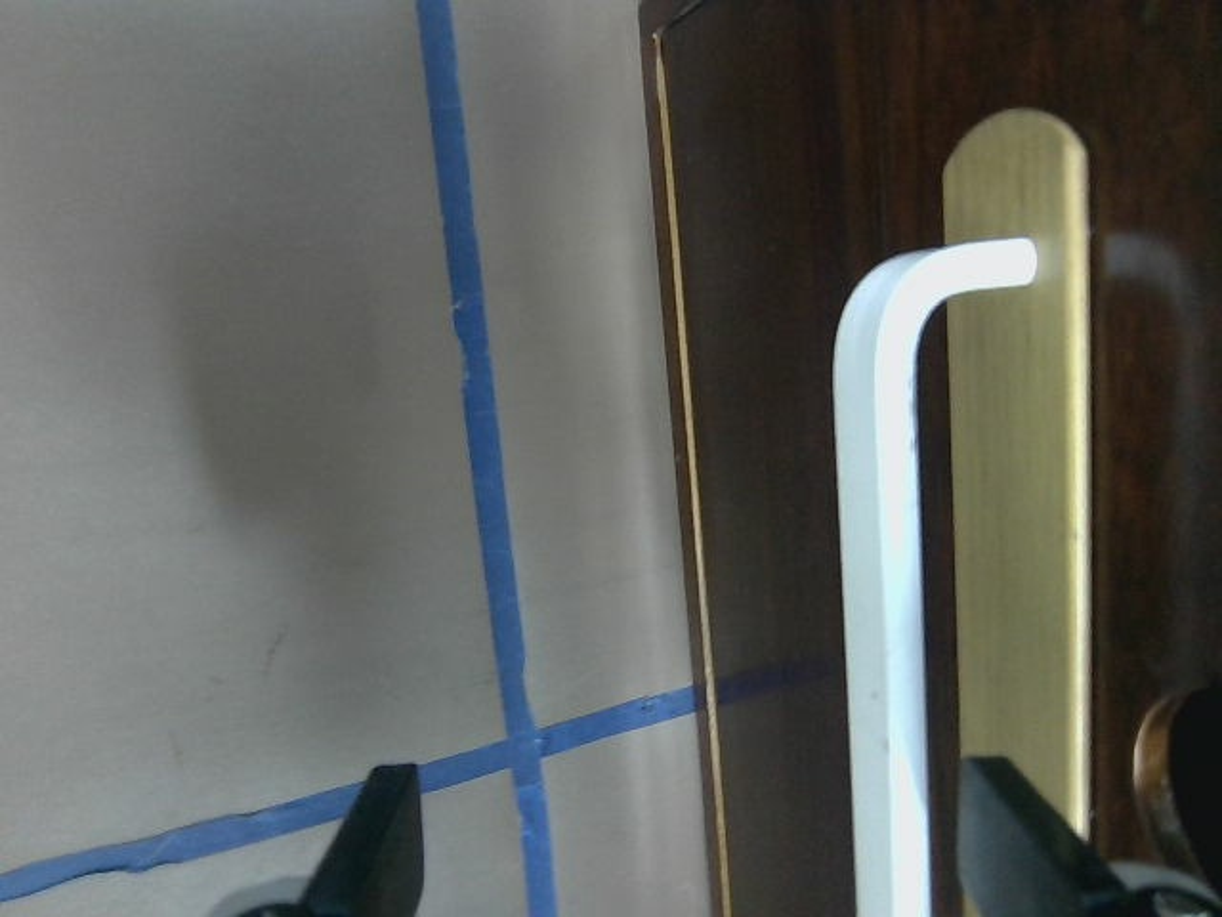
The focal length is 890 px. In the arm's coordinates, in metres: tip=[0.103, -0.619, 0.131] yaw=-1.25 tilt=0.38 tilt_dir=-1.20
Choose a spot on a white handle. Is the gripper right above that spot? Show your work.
White handle: pixel (888, 306)
Spot straight below the gripper: (499, 605)
Gap right in the image ≈ 0.022 m
Gap up in the image ≈ 0.082 m
Image right, in the arm's axes = (cos(yaw), sin(yaw)) = (cos(-1.25), sin(-1.25)) = (0.315, -0.949)
Image up, in the arm's axes = (-sin(yaw), cos(yaw)) = (0.949, 0.315)
Move = gap right × image right + gap up × image up = 0.022 × (0.315, -0.949) + 0.082 × (0.949, 0.315) = (0.085, 0.005) m
Target = tip + move = (0.103, -0.619) + (0.085, 0.005) = (0.188, -0.614) m
Distance to move = √(0.085² + 0.005²) = 0.085 m
Lined up (within 0.02 m)? 0.085 ≥ 0.02, so no
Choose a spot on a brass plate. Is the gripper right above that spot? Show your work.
Brass plate: pixel (1016, 172)
Spot straight below the gripper: (499, 605)
Gap right in the image ≈ 0.048 m
Gap up in the image ≈ 0.104 m
Image right, in the arm's axes = (cos(yaw), sin(yaw)) = (cos(-1.25), sin(-1.25)) = (0.315, -0.949)
Image up, in the arm's axes = (-sin(yaw), cos(yaw)) = (0.949, 0.315)
Move = gap right × image right + gap up × image up = 0.048 × (0.315, -0.949) + 0.104 × (0.949, 0.315) = (0.114, -0.013) m
Target = tip + move = (0.103, -0.619) + (0.114, -0.013) = (0.217, -0.632) m
Distance to move = √(0.114² + (-0.013)²) = 0.115 m
Lined up (within 0.02 m)? 0.115 ≥ 0.02, so no
